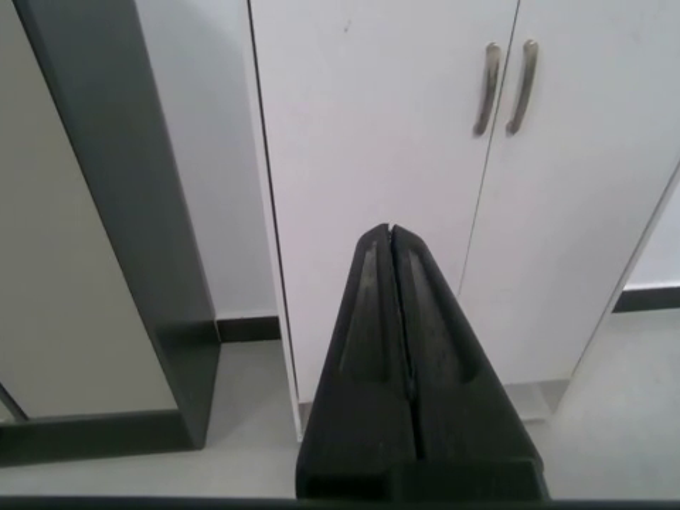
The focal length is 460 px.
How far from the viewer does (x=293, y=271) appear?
53.3cm

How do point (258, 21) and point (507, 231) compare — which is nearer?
point (258, 21)

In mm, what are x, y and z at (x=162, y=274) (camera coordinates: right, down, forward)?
(-236, 26, 618)

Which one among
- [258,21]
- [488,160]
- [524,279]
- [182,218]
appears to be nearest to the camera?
[258,21]

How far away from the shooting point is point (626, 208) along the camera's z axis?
51.7cm

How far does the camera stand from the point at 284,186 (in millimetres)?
463

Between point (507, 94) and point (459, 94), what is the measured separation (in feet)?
0.151

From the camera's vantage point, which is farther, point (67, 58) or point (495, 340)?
point (495, 340)

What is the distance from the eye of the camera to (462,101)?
1.390ft

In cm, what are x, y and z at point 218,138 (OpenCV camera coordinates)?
(-17.7, -17.1, 68.0)

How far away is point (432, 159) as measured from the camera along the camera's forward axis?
458mm

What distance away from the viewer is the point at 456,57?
0.400 metres

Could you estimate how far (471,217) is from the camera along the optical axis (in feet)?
1.658

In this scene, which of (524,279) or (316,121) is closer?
(316,121)

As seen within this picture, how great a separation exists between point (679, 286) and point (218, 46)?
3.275 feet

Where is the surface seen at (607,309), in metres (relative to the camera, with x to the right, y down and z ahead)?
(0.364, 0.074, 0.611)

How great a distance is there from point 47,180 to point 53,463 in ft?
1.731

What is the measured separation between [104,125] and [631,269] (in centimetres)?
63.1

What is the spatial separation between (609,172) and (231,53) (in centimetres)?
48.3

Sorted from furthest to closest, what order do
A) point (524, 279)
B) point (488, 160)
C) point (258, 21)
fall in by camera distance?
point (524, 279)
point (488, 160)
point (258, 21)

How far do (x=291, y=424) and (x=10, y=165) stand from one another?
1.841ft

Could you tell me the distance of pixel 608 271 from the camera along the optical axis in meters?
0.577

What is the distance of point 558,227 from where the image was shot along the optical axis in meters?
0.526
